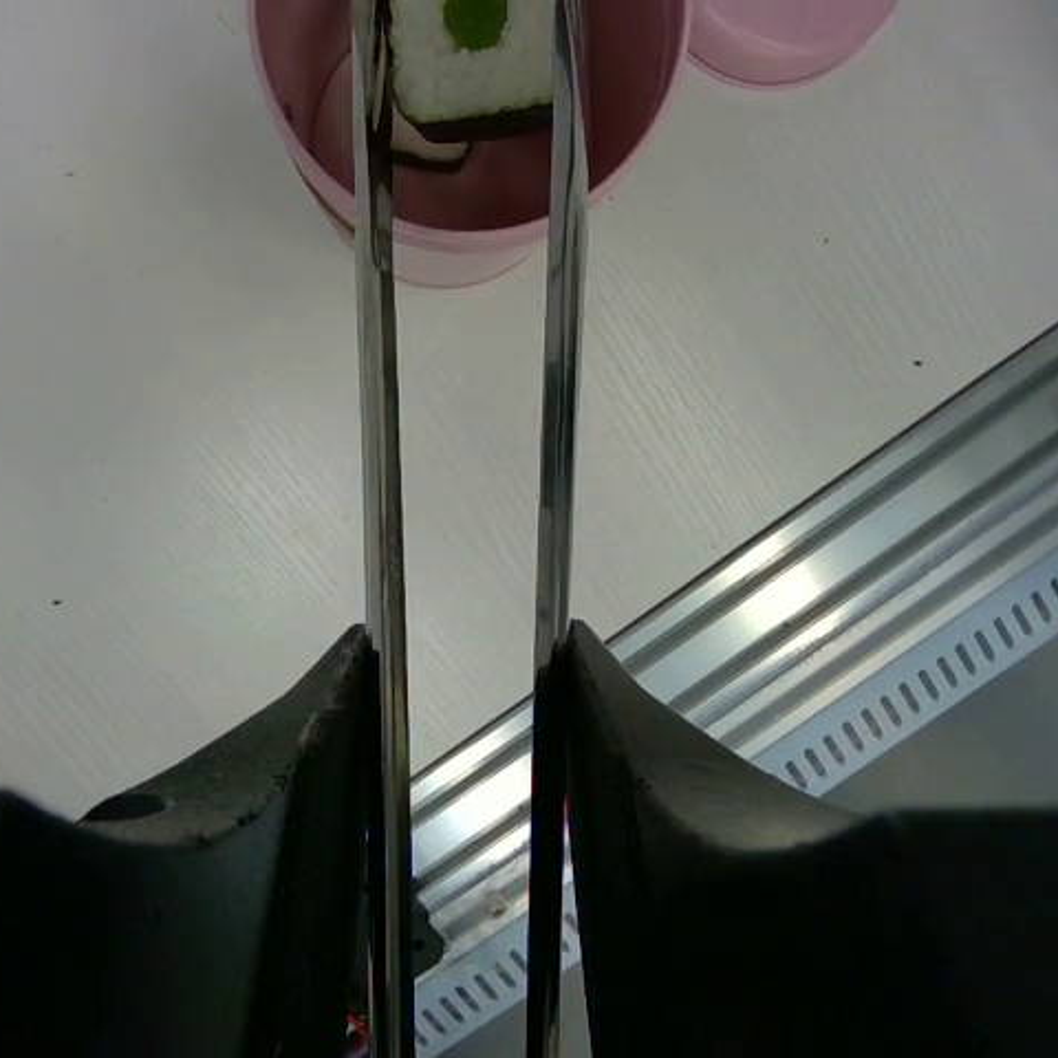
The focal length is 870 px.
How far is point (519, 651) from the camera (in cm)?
39.8
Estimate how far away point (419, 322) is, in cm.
36.4
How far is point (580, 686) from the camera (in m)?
0.114
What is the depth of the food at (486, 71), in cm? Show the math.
True span ~ 2.4 cm
Endpoints: (395, 71), (549, 71)
Span in pixels = 549 - 395 = 154 px
Depth = focal length * true span / span in pixels = 870 * 2.4 / 154 = 13.6 cm
